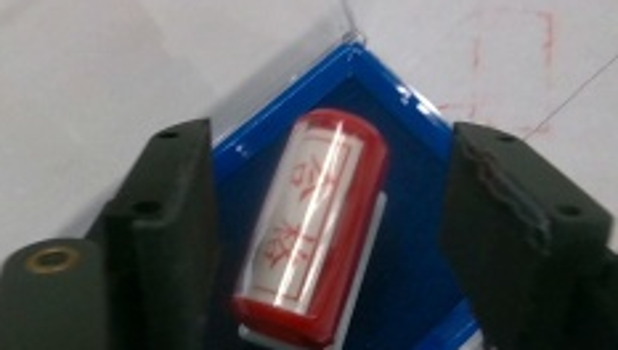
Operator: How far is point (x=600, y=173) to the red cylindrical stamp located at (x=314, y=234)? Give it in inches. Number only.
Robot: 4.0
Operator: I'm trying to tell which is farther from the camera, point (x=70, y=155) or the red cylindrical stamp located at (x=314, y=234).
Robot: point (x=70, y=155)
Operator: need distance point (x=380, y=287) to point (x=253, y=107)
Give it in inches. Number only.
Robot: 2.8
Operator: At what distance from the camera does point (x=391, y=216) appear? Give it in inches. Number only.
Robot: 6.0
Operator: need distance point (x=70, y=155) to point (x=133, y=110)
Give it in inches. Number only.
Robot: 1.0
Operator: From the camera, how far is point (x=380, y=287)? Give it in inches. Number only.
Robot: 5.8
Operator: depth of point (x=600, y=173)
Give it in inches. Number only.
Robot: 6.7
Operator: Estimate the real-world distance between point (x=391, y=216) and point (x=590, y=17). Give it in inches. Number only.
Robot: 3.9
